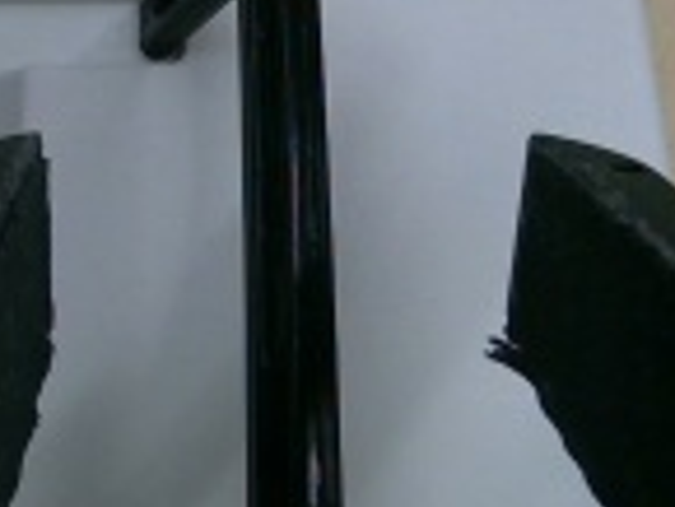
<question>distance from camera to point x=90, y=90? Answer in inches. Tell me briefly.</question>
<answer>The camera is separated from point x=90, y=90 by 6.8 inches.</answer>
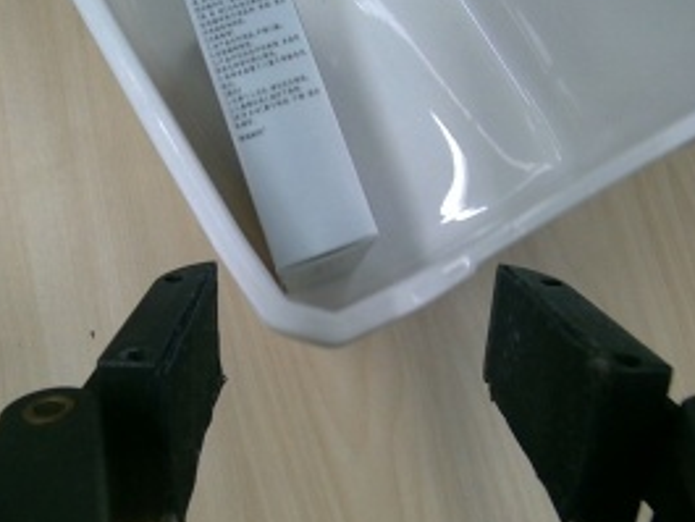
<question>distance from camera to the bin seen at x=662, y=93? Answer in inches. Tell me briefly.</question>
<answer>The camera is separated from the bin seen at x=662, y=93 by 9.3 inches.</answer>
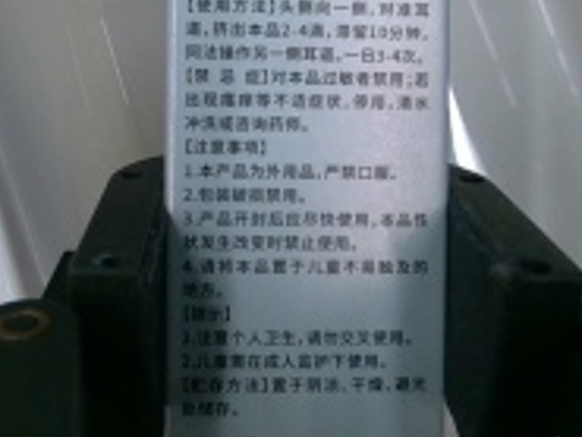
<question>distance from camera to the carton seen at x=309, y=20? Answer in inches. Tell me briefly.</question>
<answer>The camera is separated from the carton seen at x=309, y=20 by 2.9 inches.</answer>
